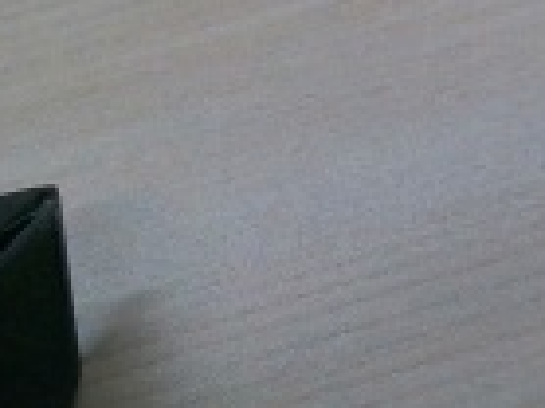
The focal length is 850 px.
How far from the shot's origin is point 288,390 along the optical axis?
0.10 meters

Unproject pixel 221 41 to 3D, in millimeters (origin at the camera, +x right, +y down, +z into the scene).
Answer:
(-7, -23, 122)

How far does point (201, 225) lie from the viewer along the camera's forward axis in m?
0.11

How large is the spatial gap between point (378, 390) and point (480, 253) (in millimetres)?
21

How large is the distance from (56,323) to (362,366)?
34 mm

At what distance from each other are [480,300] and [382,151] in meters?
0.02

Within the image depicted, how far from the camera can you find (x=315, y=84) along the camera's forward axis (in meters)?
0.12

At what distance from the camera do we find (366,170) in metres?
0.11

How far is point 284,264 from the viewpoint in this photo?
10.7cm

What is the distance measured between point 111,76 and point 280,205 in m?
0.03

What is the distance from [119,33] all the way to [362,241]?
48mm

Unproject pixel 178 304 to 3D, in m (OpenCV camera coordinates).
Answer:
(-0.011, 0.012, 0.107)

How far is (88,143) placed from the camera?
0.390ft

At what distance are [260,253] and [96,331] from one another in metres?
0.02

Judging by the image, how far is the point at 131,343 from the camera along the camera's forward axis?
0.349 feet

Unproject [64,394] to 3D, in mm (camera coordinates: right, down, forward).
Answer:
(-23, 21, 101)

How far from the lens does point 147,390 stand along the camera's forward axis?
0.10 meters

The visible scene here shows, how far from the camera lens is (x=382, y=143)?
0.11 metres
